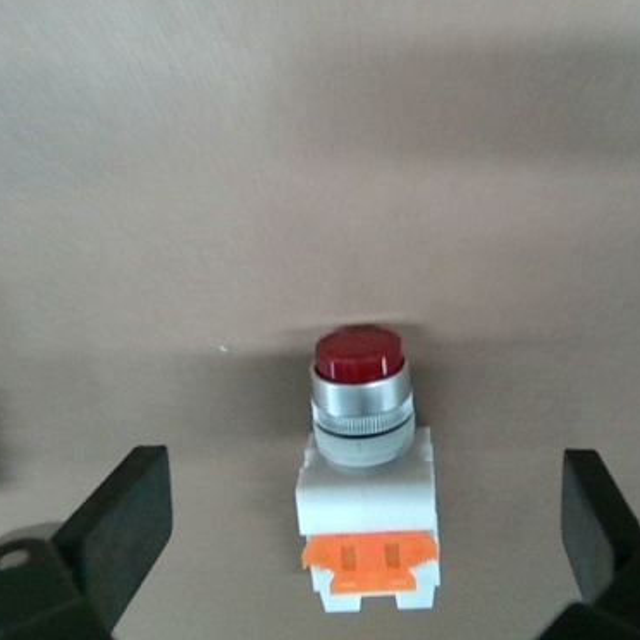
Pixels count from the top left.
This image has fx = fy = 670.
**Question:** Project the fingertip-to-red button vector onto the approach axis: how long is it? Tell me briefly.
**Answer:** Still 12 millimetres.

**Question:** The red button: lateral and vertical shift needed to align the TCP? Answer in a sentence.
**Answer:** Shift it 3 millimetres to the left and 30 millimetres up.

